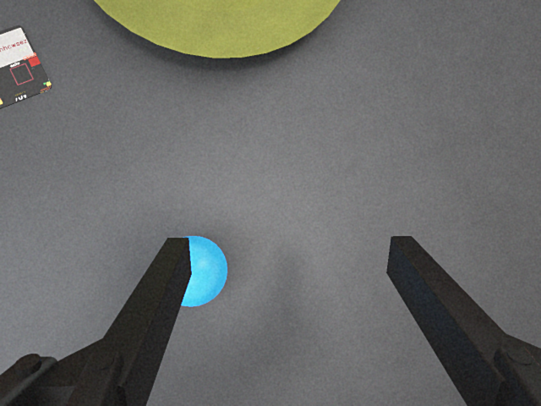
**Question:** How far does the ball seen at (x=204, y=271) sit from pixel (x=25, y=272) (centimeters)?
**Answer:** 13.0

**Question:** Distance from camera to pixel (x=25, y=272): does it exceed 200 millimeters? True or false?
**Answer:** true

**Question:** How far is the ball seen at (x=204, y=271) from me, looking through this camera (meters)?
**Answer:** 0.226

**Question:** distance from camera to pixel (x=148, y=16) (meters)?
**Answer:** 0.271

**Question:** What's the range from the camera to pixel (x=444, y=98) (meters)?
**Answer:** 0.319

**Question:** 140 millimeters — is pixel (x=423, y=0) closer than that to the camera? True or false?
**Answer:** false

